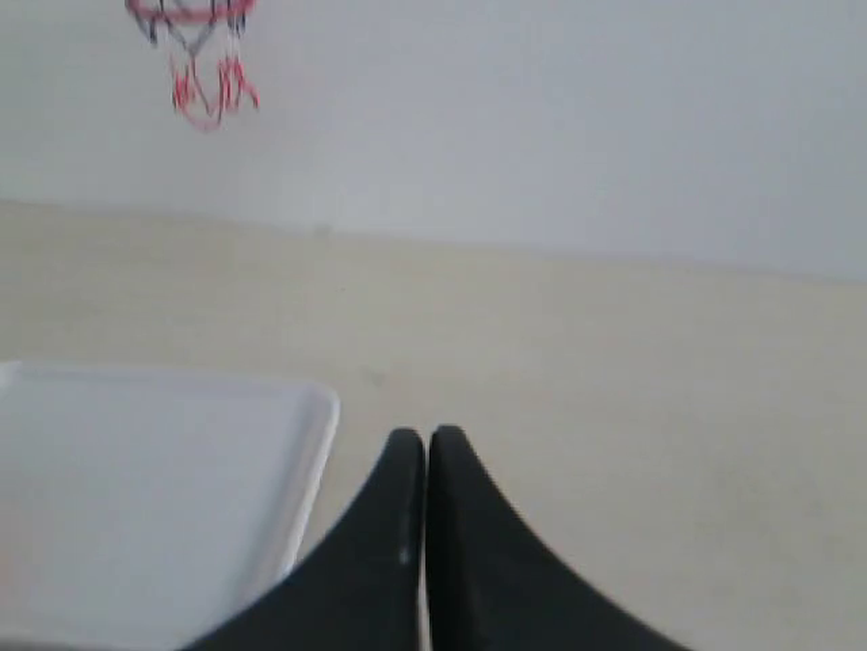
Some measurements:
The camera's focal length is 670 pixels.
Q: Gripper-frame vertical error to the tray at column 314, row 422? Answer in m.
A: 0.162 metres down.
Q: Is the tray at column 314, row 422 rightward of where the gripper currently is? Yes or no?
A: No.
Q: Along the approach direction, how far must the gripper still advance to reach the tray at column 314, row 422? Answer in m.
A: Around 0.289 metres.
